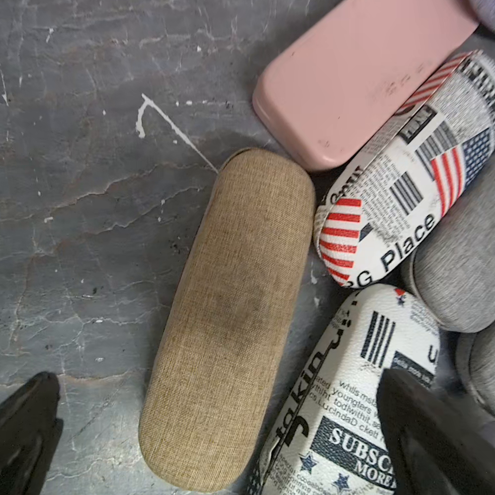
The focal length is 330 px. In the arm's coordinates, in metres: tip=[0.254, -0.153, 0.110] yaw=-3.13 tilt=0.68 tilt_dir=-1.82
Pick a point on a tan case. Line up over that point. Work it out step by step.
Tan case: at (230, 326)
Spot straight below the gripper: (192, 347)
Gap right in the picture ≈ 0.018 m
Gap up in the picture ≈ 0.009 m
Picture right, in the arm's axes = (cos(yaw), sin(yaw)) = (cos(-3.13), sin(-3.13)) = (-1.000, -0.012)
Picture up, in the arm's axes = (-sin(yaw), cos(yaw)) = (0.012, -1.000)
Move = gap right · picture right + gap up · picture up = 0.018 · (-1.000, -0.012) + 0.009 · (0.012, -1.000) = (-0.018, -0.009) m
New position = tip + move = (0.254, -0.153) + (-0.018, -0.009) = (0.236, -0.162) m
Length of the move = √((-0.018)² + (-0.009)²) = 0.02012 m
Lined up before the move (within 0.02 m)? 0.02012 ≥ 0.02, so no
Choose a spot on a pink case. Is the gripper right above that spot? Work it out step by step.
Pink case: at (364, 57)
Spot straight below the gripper: (192, 347)
Gap right in the picture ≈ 0.102 m
Gap up in the picture ≈ 0.152 m
Picture right, in the arm's axes = (cos(yaw), sin(yaw)) = (cos(-3.13), sin(-3.13)) = (-1.000, -0.012)
Picture up, in the arm's axes = (-sin(yaw), cos(yaw)) = (0.012, -1.000)
Move = gap right · picture right + gap up · picture up = 0.102 · (-1.000, -0.012) + 0.152 · (0.012, -1.000) = (-0.100, -0.153) m
New position = tip + move = (0.254, -0.153) + (-0.100, -0.153) = (0.154, -0.306) m
Length of the move = √((-0.100)² + (-0.153)²) = 0.183 m
Lined up (within 0.02 m)? 0.183 ≥ 0.02, so no
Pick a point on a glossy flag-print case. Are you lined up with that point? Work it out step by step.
Glossy flag-print case: at (411, 169)
Spot straight below the gripper: (192, 347)
Gap right in the picture ≈ 0.120 m
Gap up in the picture ≈ 0.086 m
Picture right, in the arm's axes = (cos(yaw), sin(yaw)) = (cos(-3.13), sin(-3.13)) = (-1.000, -0.012)
Picture up, in the arm's axes = (-sin(yaw), cos(yaw)) = (0.012, -1.000)
Move = gap right · picture right + gap up · picture up = 0.120 · (-1.000, -0.012) + 0.086 · (0.012, -1.000) = (-0.119, -0.087) m
New position = tip + move = (0.254, -0.153) + (-0.119, -0.087) = (0.135, -0.240) m
Length of the move = √((-0.119)² + (-0.087)²) = 0.147 m
Lined up (within 0.02 m)? 0.147 ≥ 0.02, so no
